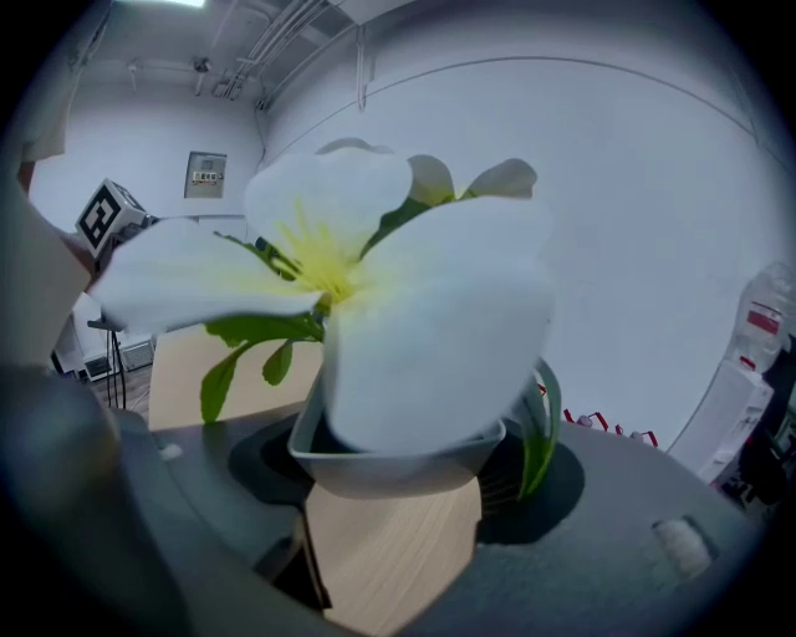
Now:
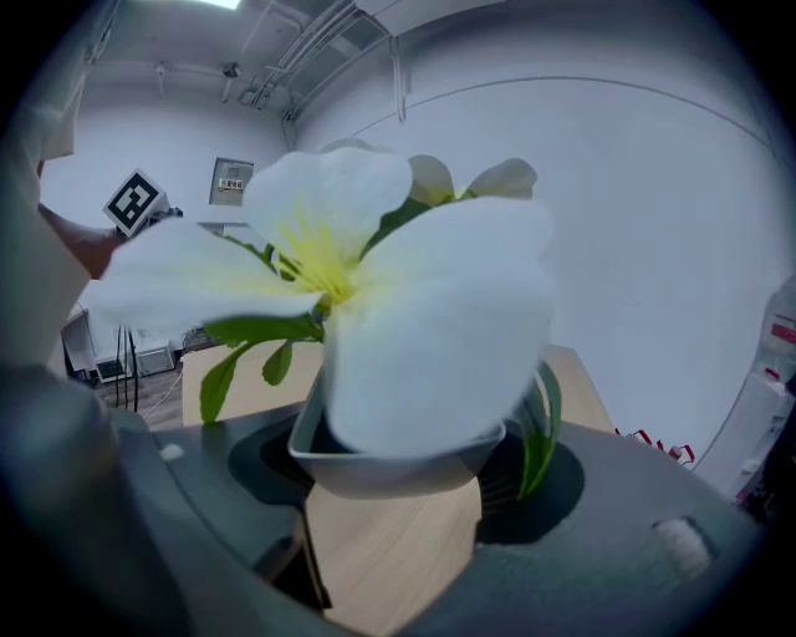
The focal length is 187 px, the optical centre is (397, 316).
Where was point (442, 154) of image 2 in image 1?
[395, 141]
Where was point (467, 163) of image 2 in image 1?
[417, 148]
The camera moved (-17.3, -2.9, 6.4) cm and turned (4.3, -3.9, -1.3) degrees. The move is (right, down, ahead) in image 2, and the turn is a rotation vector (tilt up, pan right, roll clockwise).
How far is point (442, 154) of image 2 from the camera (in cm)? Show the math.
Match in image 1: (395, 141)
Lens distortion: too large to triangulate
Estimated depth ≈ 81.7 cm
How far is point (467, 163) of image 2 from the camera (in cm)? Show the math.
Match in image 1: (417, 148)
Lens distortion: too large to triangulate
Estimated depth ≈ 75.4 cm
